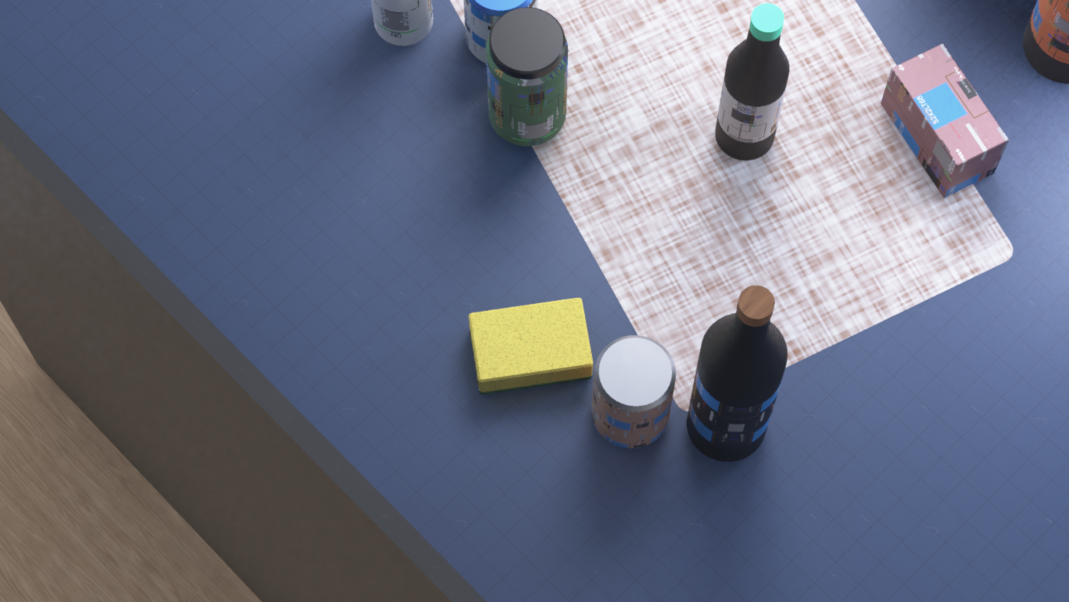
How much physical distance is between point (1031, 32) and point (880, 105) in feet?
0.55

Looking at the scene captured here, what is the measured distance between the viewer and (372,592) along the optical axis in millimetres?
2034

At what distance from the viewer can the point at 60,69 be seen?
2.21 meters

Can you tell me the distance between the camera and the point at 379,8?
2169mm

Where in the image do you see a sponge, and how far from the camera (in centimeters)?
[531,346], 205.8 centimeters

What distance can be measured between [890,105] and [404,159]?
48.8 centimetres

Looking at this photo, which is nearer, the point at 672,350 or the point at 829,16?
the point at 672,350

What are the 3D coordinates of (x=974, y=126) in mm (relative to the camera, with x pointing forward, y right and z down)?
(2105, 425, -168)

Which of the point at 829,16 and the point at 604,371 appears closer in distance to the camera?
the point at 604,371

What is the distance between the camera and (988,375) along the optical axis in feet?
6.85

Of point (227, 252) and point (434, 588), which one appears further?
point (227, 252)

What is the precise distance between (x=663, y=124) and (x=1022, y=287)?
388 mm

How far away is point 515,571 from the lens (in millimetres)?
2012

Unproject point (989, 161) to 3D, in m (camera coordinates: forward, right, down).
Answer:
(2.128, 0.444, -0.136)

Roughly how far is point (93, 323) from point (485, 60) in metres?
0.49

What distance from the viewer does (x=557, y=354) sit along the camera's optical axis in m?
2.06

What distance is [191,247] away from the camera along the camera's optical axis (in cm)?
213.7

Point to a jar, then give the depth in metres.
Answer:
(527,76), 2.046 metres

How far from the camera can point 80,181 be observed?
216.5cm
